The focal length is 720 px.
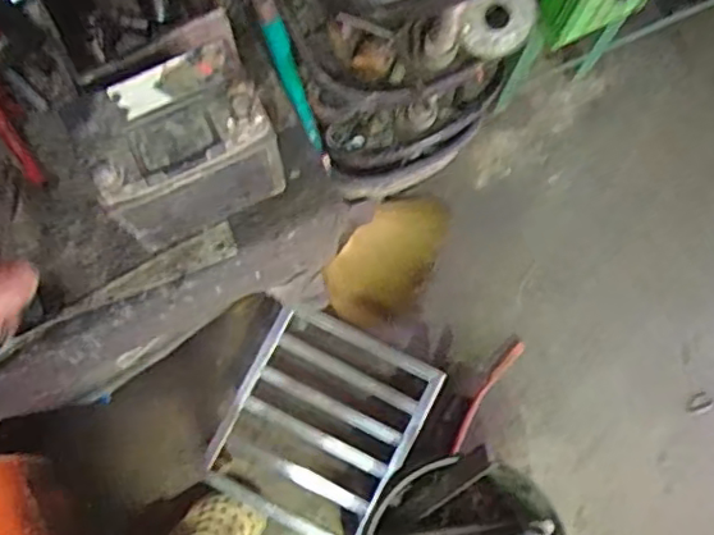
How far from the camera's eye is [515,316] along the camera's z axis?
149.3 centimetres

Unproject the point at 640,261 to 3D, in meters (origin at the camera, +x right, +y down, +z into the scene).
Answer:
(0.594, -0.012, 1.507)

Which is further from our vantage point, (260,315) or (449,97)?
(260,315)

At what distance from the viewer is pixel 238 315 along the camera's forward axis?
146.5cm

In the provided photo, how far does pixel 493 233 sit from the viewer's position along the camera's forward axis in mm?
1544

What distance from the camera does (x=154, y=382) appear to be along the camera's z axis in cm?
141.4

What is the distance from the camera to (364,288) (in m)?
1.424

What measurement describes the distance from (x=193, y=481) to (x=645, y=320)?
954 mm

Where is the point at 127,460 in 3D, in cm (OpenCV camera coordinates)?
(-43.9, 36.8, 137.3)

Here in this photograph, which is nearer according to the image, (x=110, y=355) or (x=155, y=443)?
(x=110, y=355)

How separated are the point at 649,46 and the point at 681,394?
730 mm

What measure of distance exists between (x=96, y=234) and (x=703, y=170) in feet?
4.115

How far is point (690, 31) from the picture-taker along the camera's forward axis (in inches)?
60.22

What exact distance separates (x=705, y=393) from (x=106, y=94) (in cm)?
124.2

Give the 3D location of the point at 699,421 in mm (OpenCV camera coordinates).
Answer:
(668, 301, 1403)

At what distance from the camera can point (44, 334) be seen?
873 mm

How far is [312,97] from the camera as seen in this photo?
1.108 metres

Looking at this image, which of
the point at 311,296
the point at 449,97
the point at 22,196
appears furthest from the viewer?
the point at 311,296

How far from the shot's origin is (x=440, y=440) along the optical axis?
1449 mm

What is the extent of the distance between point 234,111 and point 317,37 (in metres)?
0.265

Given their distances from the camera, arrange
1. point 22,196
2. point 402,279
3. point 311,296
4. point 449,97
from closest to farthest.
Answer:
point 22,196 → point 449,97 → point 311,296 → point 402,279

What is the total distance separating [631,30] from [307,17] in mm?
870
